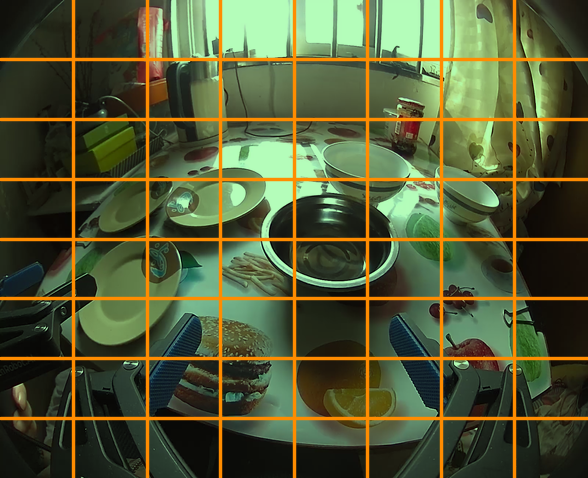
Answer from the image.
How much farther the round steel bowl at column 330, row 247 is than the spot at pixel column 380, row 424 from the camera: 0.121 metres.
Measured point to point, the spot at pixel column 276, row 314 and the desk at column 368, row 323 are 0.081 metres apart.
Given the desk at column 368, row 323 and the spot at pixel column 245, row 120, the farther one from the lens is the spot at pixel column 245, row 120.
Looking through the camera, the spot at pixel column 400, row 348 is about 0.092 metres away.
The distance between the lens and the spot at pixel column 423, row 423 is 0.114 metres.
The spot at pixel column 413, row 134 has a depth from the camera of 0.424 metres.
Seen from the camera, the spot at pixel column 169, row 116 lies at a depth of 0.610 metres.
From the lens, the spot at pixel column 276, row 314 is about 0.192 metres away.
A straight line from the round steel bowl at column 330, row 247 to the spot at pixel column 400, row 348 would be 0.158 metres long.
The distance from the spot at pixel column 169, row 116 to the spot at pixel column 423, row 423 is 0.955 metres.
